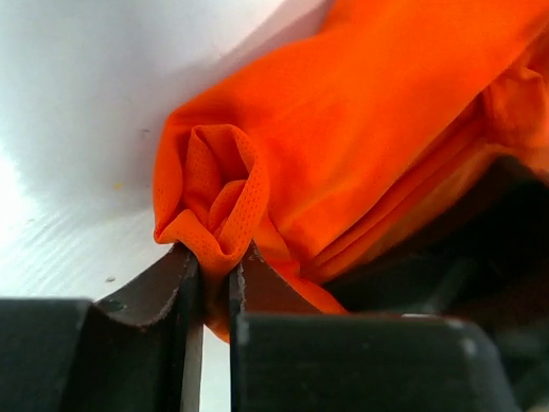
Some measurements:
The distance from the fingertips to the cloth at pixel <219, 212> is 2.2 centimeters.
